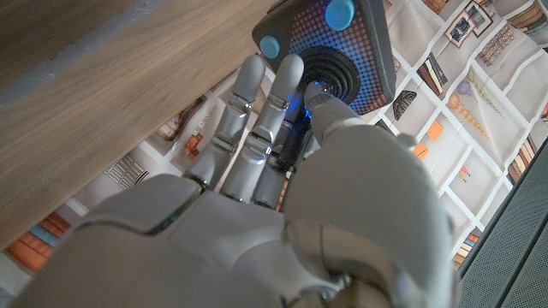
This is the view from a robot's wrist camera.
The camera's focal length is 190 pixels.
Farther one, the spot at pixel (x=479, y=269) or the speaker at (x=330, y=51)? spot at pixel (x=479, y=269)
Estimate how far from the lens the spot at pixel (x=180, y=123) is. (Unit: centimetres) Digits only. 48.1
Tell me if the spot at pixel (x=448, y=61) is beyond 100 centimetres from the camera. no
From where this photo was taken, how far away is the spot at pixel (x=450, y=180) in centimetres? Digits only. 60.6
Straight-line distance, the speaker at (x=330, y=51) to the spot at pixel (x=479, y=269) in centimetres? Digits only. 170.0
